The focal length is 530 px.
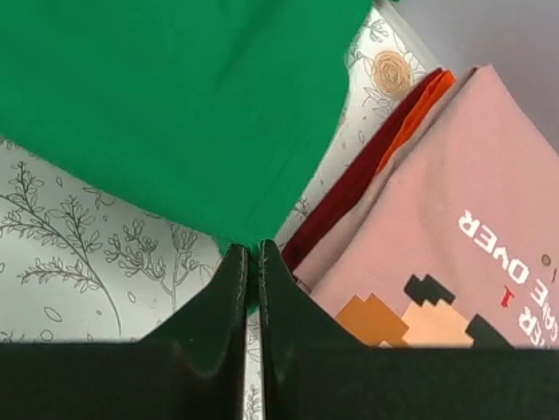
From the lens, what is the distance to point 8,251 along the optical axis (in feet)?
0.895

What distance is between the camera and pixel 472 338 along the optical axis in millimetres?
295

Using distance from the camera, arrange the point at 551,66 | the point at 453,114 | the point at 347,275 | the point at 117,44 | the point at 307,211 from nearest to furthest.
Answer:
the point at 347,275 < the point at 117,44 < the point at 453,114 < the point at 307,211 < the point at 551,66

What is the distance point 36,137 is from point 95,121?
3.2 cm

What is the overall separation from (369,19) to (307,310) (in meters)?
0.355

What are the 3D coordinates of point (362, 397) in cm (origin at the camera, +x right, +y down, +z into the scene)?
(0.5, 1.1, 3.3)

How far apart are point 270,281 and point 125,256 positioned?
0.684 feet

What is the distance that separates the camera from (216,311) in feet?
0.310

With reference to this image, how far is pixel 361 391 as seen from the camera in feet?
0.108

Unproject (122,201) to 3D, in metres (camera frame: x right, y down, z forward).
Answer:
(-0.091, -0.005, 0.303)

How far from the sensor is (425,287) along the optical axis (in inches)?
11.59

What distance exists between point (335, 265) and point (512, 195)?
13.2 centimetres

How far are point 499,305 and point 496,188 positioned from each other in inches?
2.75

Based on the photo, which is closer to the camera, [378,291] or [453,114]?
[378,291]

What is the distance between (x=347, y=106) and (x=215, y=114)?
0.112 metres

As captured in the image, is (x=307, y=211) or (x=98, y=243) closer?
(x=98, y=243)

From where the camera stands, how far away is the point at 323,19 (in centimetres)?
36.4

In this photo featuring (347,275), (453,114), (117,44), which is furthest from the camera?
(453,114)

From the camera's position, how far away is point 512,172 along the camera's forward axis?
33.3cm

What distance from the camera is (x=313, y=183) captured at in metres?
0.367

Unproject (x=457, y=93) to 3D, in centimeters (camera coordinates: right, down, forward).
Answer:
(11.1, -7.3, 32.8)

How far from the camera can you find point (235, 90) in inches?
12.98

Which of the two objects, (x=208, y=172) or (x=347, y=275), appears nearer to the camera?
(x=347, y=275)
